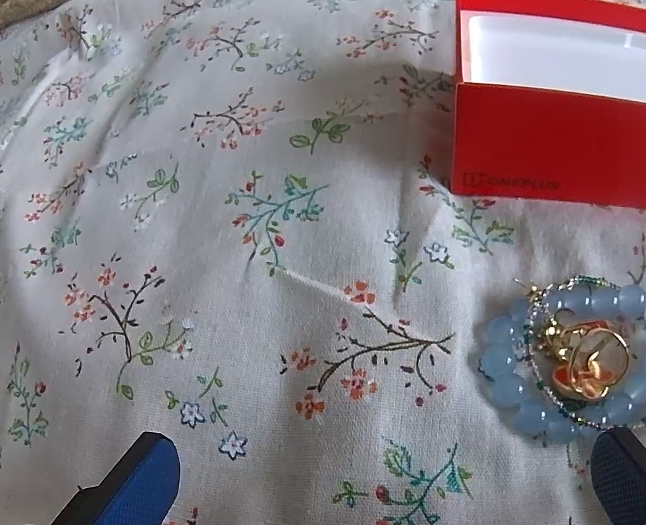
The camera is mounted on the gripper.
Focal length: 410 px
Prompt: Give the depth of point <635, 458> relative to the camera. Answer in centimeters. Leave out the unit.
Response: 7.7

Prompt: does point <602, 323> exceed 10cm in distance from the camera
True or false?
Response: True

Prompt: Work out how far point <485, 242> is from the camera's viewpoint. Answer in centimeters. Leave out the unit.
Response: 18.4

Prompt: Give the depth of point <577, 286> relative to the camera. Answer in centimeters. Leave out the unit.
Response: 16.5

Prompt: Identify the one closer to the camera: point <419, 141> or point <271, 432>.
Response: point <271, 432>

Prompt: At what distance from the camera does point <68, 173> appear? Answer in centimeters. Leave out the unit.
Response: 28.4

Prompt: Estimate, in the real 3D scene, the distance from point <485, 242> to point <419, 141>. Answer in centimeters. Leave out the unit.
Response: 6.0

